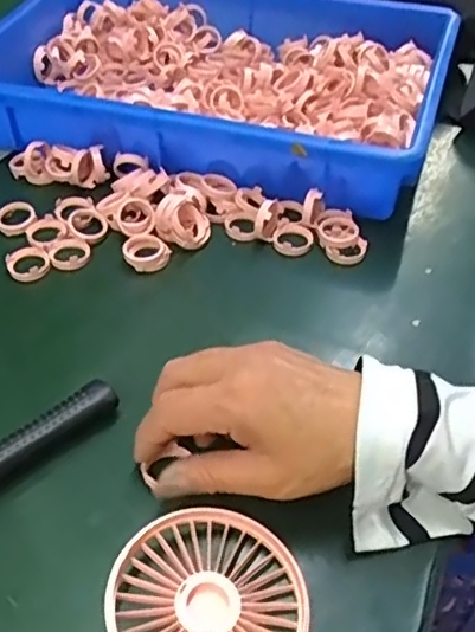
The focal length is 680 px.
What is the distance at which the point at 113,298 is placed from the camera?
0.45m

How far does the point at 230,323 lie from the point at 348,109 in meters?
0.21

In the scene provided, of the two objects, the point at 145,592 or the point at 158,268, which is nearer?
the point at 145,592

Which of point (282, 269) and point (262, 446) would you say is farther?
point (282, 269)

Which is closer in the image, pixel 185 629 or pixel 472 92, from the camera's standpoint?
pixel 185 629

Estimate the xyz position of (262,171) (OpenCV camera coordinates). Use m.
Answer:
(0.018, -0.103, 0.497)

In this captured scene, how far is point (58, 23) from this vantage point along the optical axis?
648 mm

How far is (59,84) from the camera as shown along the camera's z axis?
61.6cm

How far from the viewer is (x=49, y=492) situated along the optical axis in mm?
352

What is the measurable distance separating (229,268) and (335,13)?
280 mm

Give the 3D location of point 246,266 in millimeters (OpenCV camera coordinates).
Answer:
(7, -34, 479)

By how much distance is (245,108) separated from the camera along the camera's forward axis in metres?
0.55

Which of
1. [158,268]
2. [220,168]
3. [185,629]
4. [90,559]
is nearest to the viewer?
[185,629]

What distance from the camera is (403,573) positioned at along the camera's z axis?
321mm

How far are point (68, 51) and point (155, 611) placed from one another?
20.12 inches

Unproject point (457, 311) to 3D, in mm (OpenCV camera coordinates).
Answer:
(143, -2, 447)

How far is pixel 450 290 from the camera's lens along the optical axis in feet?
1.51

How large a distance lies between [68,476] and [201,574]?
0.317ft

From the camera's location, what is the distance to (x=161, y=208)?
0.48m

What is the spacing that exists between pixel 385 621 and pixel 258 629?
59 mm

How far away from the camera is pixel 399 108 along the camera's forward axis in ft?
1.73

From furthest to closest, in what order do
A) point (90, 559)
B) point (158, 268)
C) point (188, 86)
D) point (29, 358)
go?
point (188, 86)
point (158, 268)
point (29, 358)
point (90, 559)

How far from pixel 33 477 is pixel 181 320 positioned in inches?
5.47
